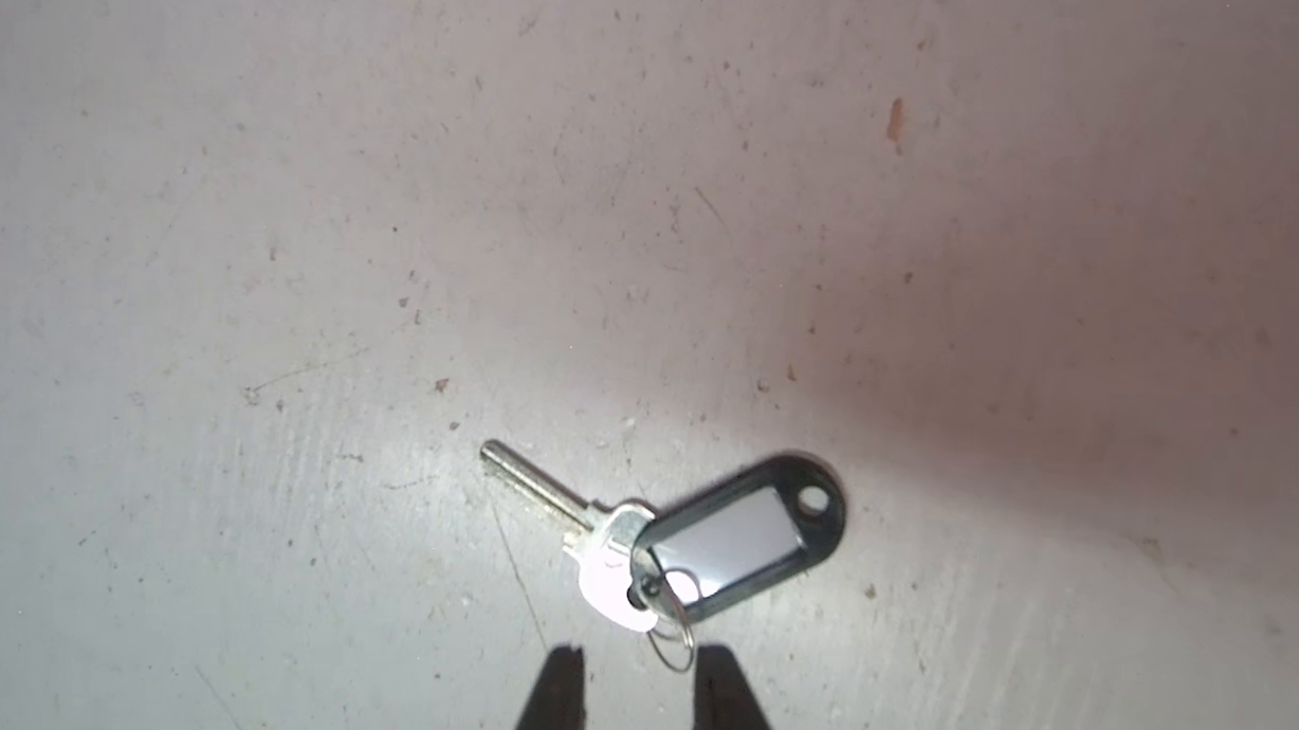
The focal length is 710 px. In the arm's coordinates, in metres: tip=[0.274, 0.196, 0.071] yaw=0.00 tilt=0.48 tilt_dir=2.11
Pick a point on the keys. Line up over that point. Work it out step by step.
Keys: at (643, 540)
Spot straight below the gripper: (711, 519)
Error right in the picture ≈ -0.016 m
Error up in the picture ≈ -0.007 m
Picture right, in the arm's axes = (cos(yaw), sin(yaw)) = (cos(0.00), sin(0.00)) = (1.000, 0.000)
Picture up, in the arm's axes = (-sin(yaw), cos(yaw)) = (0.000, 1.000)
Move = error right × picture right + error up × picture up = -0.016 × (1.000, 0.000) + (-0.007) × (0.000, 1.000) = (-0.016, -0.007) m
Goal = tip + move = (0.274, 0.196) + (-0.016, -0.007) = (0.258, 0.189) m
Distance to move = √((-0.016)² + (-0.007)²) = 0.017 m
Already lined up (within 0.02 m)? 0.017 < 0.02, so yes
